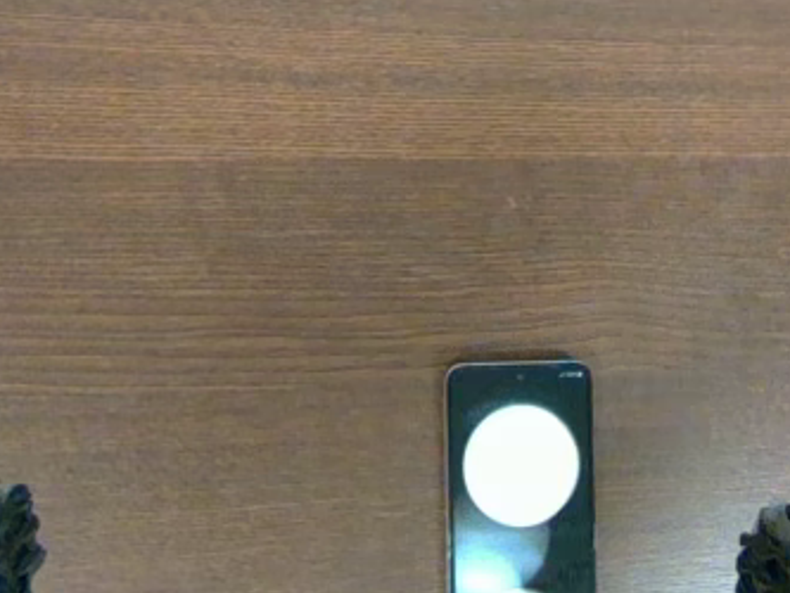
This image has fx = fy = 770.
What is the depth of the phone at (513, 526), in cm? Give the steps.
True size: about 7.0 cm
Edge pixels: (449, 527), (594, 526)
Size in the image = sqrt((594 - 449)^2 + (527 - 526)^2) = 145 px
Distance from the camera = focal length * true size / size in the image = 770 * 7.0 / 145 = 37.2 cm
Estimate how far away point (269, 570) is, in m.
0.345
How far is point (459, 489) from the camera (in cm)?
35.6
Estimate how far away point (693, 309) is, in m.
0.390
